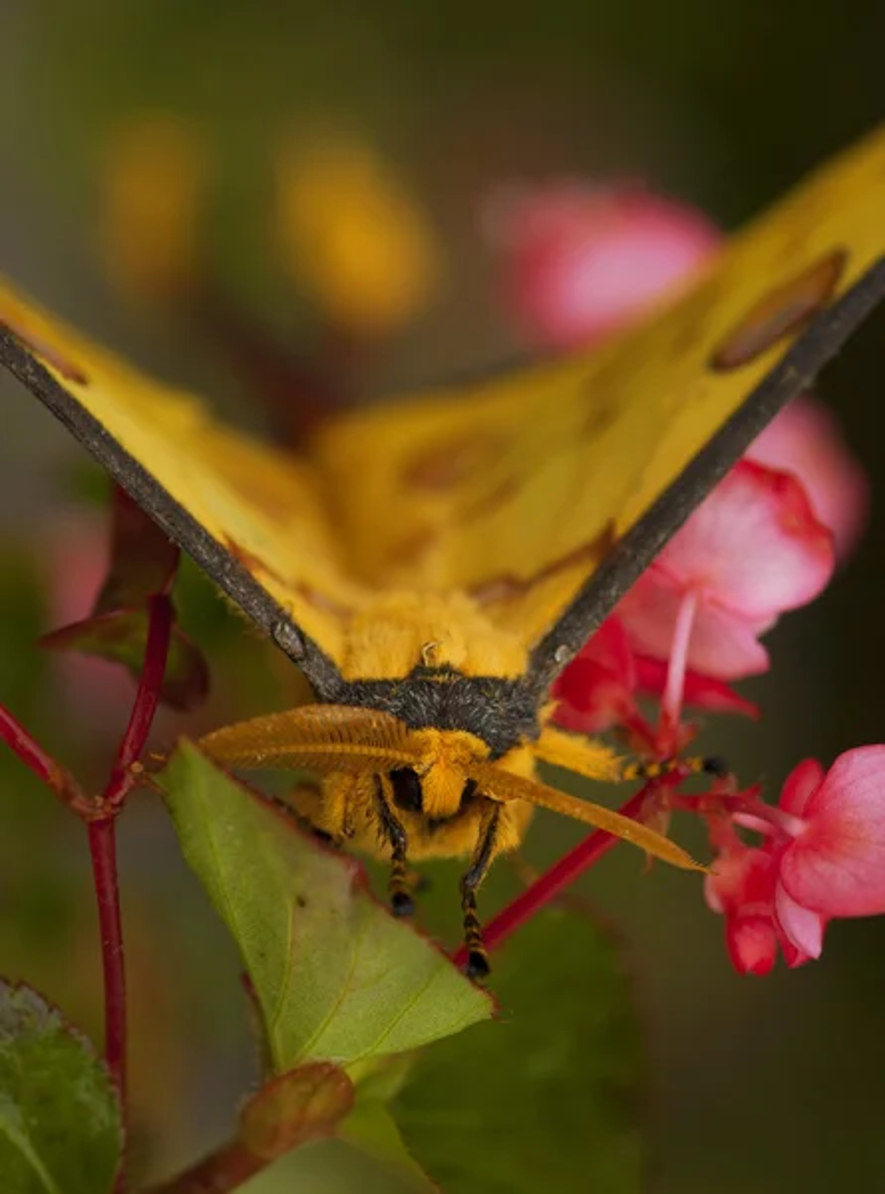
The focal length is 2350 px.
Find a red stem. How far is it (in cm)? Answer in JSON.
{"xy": [108, 832], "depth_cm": 18.2}
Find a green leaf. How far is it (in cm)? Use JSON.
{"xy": [313, 930], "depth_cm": 17.3}
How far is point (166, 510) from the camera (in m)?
0.187
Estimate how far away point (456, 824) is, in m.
0.189
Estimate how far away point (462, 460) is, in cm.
26.6
